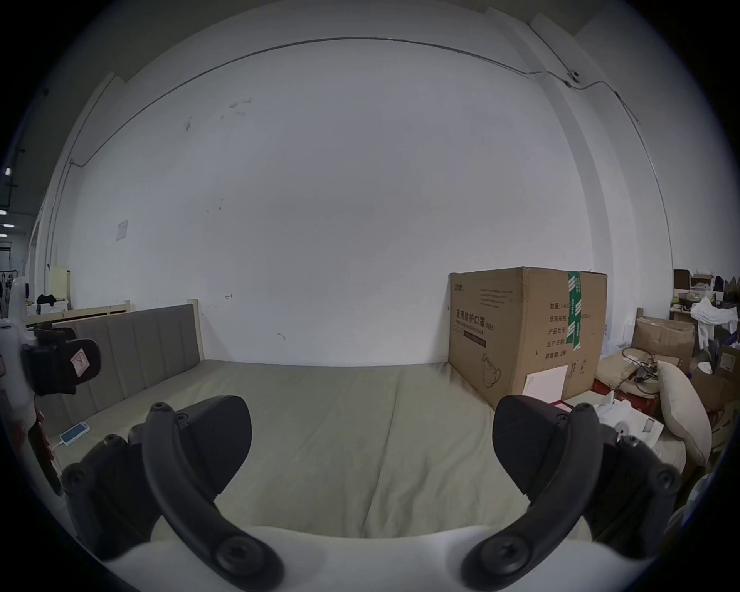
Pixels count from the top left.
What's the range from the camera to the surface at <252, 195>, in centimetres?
Estimated at 108.0 cm.
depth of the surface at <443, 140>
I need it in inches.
About 43.1 in.
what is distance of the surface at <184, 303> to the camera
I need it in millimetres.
1094 mm, roughly.
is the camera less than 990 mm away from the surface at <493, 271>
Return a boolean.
True
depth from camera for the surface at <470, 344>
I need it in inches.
34.9 in, roughly.
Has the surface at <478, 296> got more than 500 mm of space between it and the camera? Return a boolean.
True
